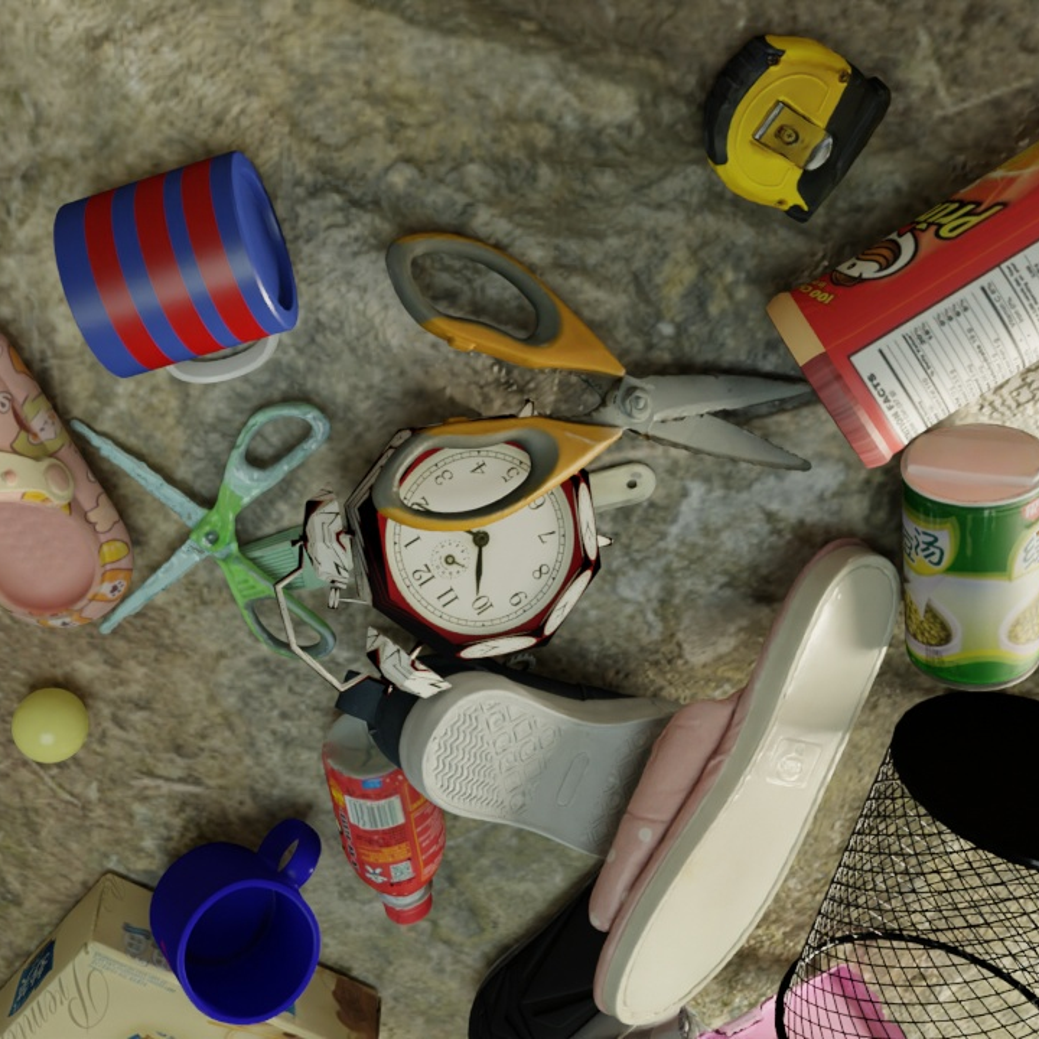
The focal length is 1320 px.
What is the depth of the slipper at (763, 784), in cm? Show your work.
Edges: (879, 554), (628, 1026)
Physical size parallel to the image plane ≈ 27.6 cm
Size in the image = √((879 − 628)² + (1026 − 554)²) = 535 px
Depth = focal length × physical size / size in the image = 1320 × 27.6 / 535 = 68.1 cm
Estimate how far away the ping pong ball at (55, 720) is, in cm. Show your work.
Edges: (11, 725), (89, 725)
Physical size parallel to the image plane ≈ 4.2 cm
Size in the image = 89 − 11 = 78 px
Depth = focal length × physical size / size in the image = 1320 × 4.2 / 78 = 71.1 cm
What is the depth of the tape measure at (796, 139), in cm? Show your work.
Edges: (829, 48), (739, 195)
Physical size parallel to the image plane ≈ 7.1 cm
Size in the image = √((829 − 739)² + (195 − 48)²) = 172 px
Depth = focal length × physical size / size in the image = 1320 × 7.1 / 172 = 54.5 cm
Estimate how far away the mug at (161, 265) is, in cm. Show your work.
Edges: (70, 308), (284, 237)
Physical size parallel to the image plane ≈ 9.6 cm
Size in the image = √((284 − 70)² + (308 − 237)²) = 225 px
Depth = focal length × physical size / size in the image = 1320 × 9.6 / 225 = 56.3 cm
